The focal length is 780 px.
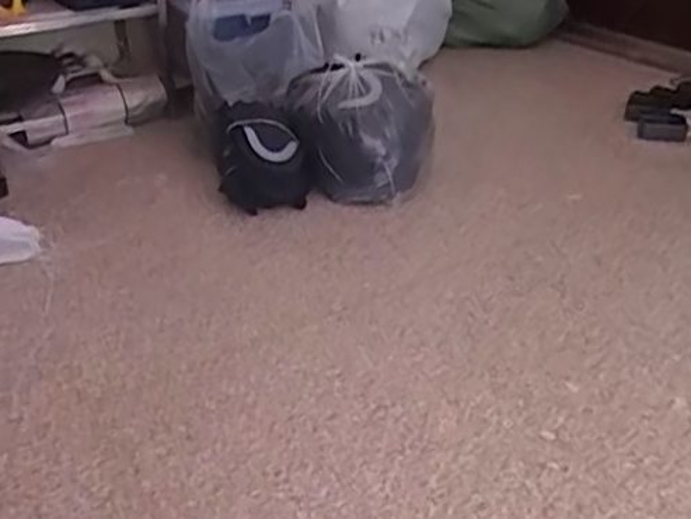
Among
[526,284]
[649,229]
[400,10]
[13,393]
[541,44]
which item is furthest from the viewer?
[541,44]

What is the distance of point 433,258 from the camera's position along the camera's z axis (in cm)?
154.2

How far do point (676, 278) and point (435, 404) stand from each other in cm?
62.2

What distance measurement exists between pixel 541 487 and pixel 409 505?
19.2cm

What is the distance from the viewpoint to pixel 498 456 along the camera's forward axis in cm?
116.1

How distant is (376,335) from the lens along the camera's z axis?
4.486 feet

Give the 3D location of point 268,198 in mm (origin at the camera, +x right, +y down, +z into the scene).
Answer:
(-161, -127, 1627)

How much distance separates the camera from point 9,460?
1.110 meters

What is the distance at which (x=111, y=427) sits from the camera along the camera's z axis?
117.6 cm

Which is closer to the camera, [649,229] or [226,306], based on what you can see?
[226,306]

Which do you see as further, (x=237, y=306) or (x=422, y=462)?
(x=237, y=306)

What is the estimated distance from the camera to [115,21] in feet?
5.419

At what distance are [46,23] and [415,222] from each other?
0.841 m

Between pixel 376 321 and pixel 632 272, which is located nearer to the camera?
pixel 376 321

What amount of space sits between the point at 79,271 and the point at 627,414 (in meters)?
0.982

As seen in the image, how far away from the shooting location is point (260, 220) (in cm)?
161.2

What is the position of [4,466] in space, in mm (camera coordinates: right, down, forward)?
(-490, 298, 1105)

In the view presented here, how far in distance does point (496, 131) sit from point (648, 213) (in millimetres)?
459

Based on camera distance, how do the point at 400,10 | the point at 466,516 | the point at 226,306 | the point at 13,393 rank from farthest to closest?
1. the point at 400,10
2. the point at 226,306
3. the point at 13,393
4. the point at 466,516

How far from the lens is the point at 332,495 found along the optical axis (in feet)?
3.584

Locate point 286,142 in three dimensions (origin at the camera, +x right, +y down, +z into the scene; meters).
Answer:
(-0.121, -0.240, 1.607)

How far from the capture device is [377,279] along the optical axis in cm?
149.0

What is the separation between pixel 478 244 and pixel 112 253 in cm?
72.5
